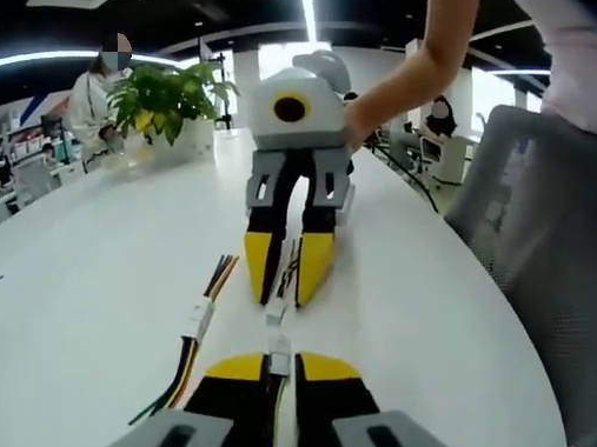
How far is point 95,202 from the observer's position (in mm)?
400

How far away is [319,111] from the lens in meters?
0.176

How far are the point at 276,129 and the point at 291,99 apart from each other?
0.030m

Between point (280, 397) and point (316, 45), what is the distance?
5.744m

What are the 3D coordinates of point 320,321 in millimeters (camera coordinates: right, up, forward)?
(15, -61, 148)

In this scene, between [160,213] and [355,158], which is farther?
[355,158]

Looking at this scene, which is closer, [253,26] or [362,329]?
[362,329]

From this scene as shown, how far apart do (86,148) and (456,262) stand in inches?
65.32

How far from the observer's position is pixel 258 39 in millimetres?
4191

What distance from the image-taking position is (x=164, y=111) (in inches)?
20.56

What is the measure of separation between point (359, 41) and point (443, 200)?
382.6 cm

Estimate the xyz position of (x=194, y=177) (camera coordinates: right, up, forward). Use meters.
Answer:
(-0.217, 0.101, 0.488)

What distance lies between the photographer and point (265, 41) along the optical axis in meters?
4.251

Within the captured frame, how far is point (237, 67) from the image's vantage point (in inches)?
179.84

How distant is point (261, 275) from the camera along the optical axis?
163mm

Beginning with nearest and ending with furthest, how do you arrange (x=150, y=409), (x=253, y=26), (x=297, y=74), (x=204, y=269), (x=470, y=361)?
1. (x=150, y=409)
2. (x=470, y=361)
3. (x=297, y=74)
4. (x=204, y=269)
5. (x=253, y=26)

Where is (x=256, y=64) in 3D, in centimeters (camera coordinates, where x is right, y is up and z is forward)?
(-86.4, 348.3, 454.8)

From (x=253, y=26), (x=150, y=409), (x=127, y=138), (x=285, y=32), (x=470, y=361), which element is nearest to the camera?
(x=150, y=409)

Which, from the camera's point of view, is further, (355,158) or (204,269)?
(355,158)

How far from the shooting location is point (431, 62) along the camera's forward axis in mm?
263

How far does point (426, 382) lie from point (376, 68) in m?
5.584

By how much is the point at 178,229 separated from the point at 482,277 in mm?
321

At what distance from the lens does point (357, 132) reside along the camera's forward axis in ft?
0.855
